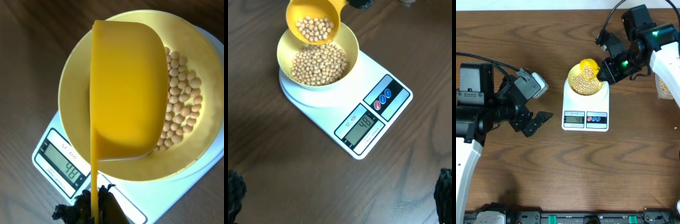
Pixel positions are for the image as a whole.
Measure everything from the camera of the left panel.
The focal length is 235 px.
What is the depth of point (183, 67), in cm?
17.9
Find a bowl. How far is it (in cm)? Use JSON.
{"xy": [213, 79], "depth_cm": 14.7}
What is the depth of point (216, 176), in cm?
21.7
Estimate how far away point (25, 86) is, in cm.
30.5
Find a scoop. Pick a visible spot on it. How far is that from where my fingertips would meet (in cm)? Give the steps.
Where the fingertips would meet: pixel (88, 215), depth ≈ 9.5 cm
Scoop: pixel (123, 91), depth ≈ 8.9 cm
Forward = object depth - fingertip depth = 8.9 - 9.5 = -0.6 cm
Right of the fingertips ≈ 1.4 cm
Down from the fingertips ≈ -4.9 cm
Total distance = √(forward² + right² + down²) = √((-0.6)² + 1.4² + (-4.9)²) = 5.1 cm
